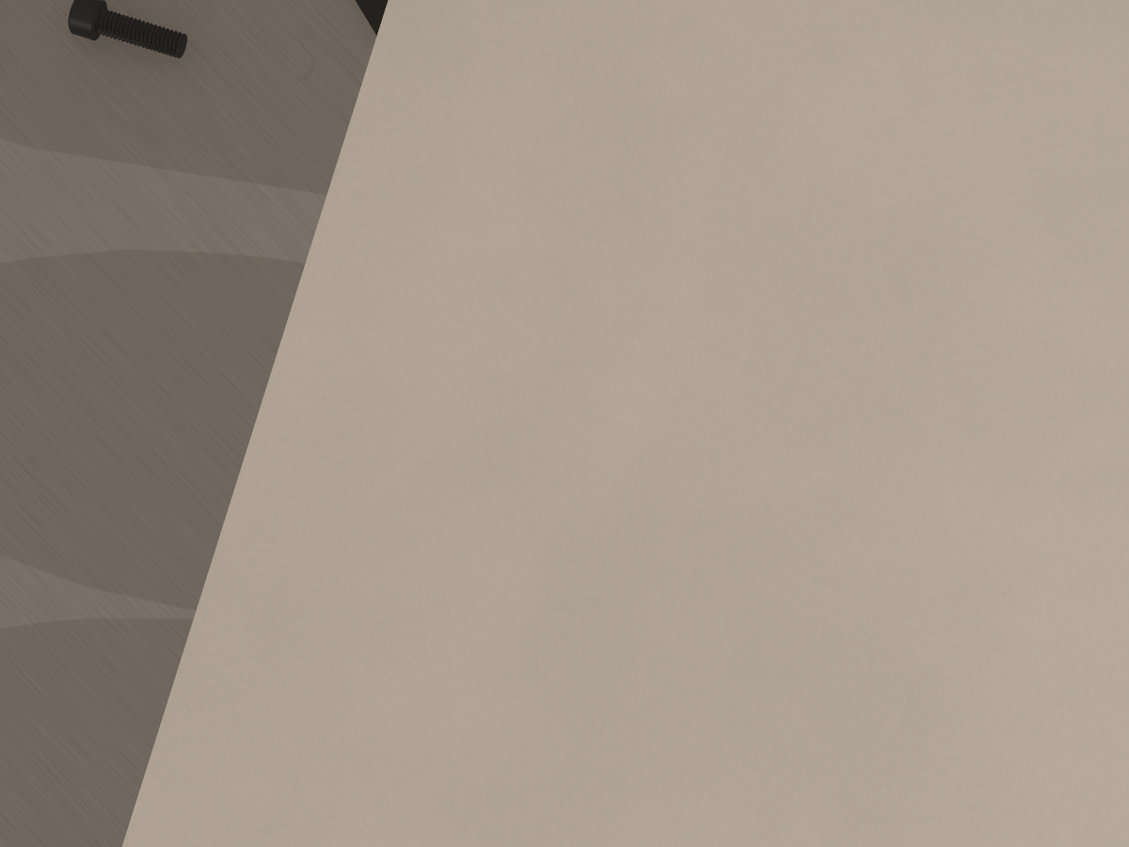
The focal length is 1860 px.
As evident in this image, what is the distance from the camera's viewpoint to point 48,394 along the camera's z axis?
420 mm

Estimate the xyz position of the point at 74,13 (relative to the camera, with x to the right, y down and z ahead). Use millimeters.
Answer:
(-110, -92, 416)

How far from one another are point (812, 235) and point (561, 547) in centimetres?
5.4

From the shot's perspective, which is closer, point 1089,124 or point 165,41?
point 1089,124

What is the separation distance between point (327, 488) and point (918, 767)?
8.7 cm

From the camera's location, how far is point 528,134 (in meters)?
0.25

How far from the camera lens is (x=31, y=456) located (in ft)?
1.38

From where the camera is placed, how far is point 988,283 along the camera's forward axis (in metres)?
0.25

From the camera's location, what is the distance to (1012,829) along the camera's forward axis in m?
0.25

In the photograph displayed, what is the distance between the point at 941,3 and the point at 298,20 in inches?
8.20

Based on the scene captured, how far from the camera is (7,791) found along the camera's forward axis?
0.41 meters

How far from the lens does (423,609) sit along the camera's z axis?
0.25 m

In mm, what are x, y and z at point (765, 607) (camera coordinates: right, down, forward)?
(27, 25, 249)

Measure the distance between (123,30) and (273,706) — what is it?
22.1 centimetres

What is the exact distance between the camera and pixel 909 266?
9.90 inches

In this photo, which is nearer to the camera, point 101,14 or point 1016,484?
point 1016,484

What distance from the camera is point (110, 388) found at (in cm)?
42.0

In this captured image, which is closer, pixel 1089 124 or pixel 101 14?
pixel 1089 124

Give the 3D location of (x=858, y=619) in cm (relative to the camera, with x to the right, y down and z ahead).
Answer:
(3.9, 2.6, 24.9)

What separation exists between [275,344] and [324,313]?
173 millimetres

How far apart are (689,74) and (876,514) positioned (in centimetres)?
6.5
